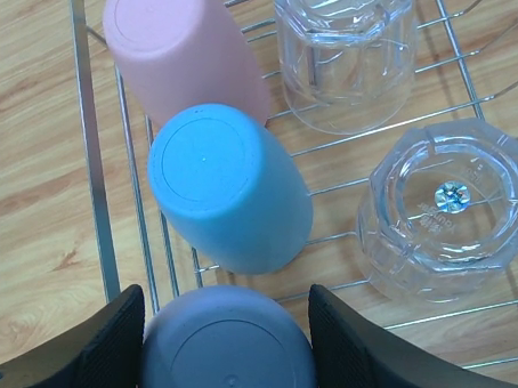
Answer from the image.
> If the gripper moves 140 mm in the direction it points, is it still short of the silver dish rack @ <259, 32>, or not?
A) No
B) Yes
B
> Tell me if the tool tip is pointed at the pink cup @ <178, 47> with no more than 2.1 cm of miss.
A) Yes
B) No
B
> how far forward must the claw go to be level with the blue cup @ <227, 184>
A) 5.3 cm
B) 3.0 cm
A
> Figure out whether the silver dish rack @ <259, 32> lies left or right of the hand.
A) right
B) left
A
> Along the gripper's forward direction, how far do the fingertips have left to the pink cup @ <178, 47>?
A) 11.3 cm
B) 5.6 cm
A
